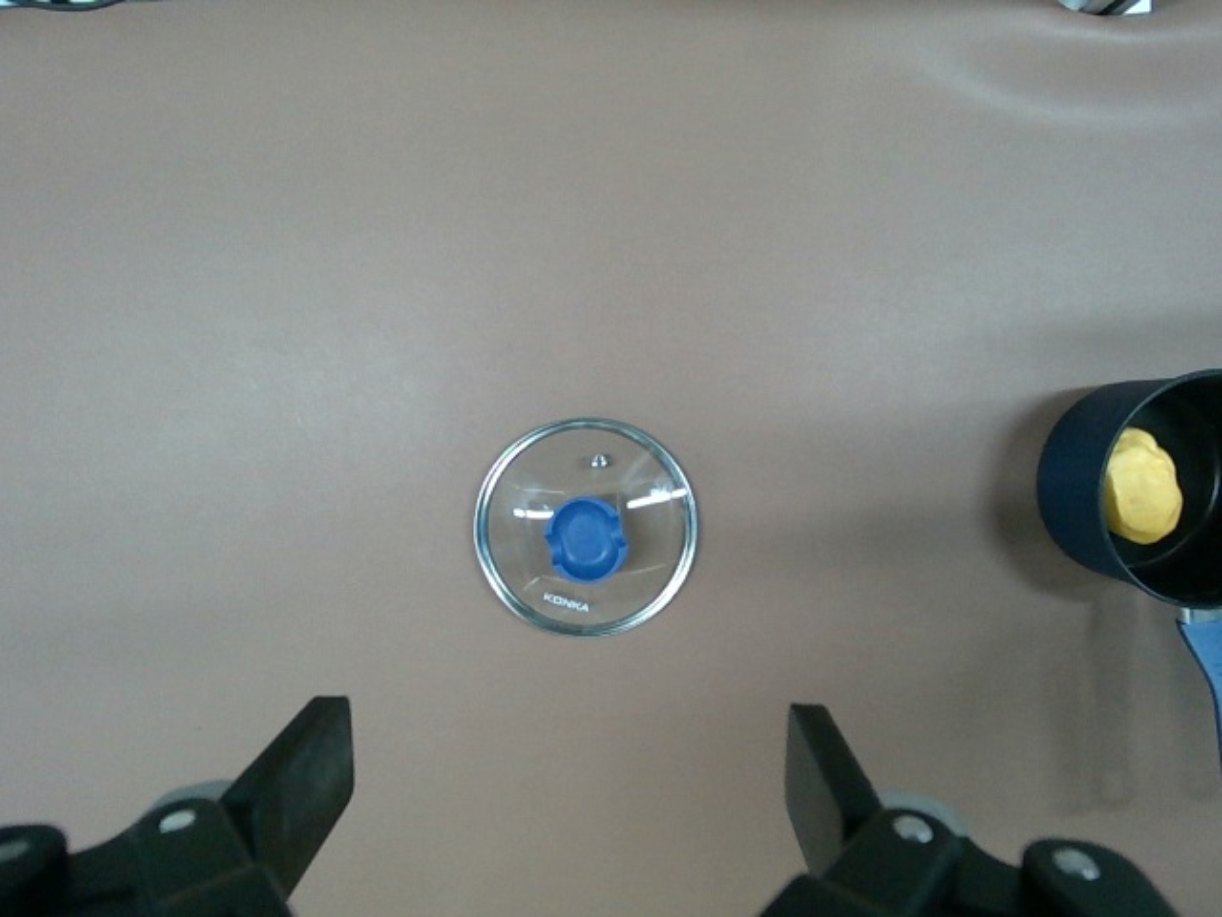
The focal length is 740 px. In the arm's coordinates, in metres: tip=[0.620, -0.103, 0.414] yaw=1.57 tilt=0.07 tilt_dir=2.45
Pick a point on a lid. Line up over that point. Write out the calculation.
Lid: at (587, 526)
Where the gripper would land: (581, 537)
Gap right in the picture ≈ 0.004 m
Gap up in the picture ≈ 0.008 m
Picture right, in the arm's axes = (cos(yaw), sin(yaw)) = (cos(1.57), sin(1.57)) = (0.001, 1.000)
Picture up, in the arm's axes = (-sin(yaw), cos(yaw)) = (-1.000, 0.001)
Move = gap right * picture right + gap up * picture up = 0.004 * (0.001, 1.000) + 0.008 * (-1.000, 0.001) = (-0.008, 0.004) m
New position = tip + move = (0.620, -0.103) + (-0.008, 0.004) = (0.612, -0.099) m
Distance to move = sqrt((-0.008)^2 + 0.004^2) = 0.009 m
Already lined up (within 0.02 m)? 0.009 < 0.02, so yes
